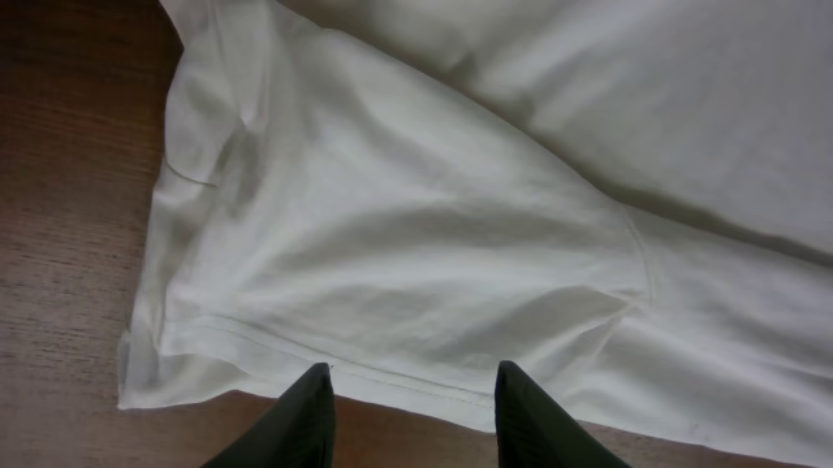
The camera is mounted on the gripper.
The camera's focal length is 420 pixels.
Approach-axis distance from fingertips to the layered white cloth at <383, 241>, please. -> Approximately 8.6 cm.
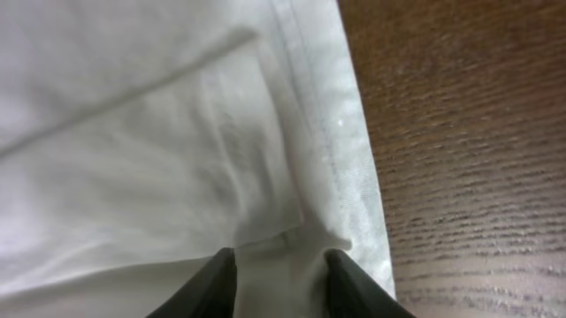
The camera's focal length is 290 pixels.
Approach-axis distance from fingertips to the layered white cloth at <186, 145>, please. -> Approximately 2.9 cm.
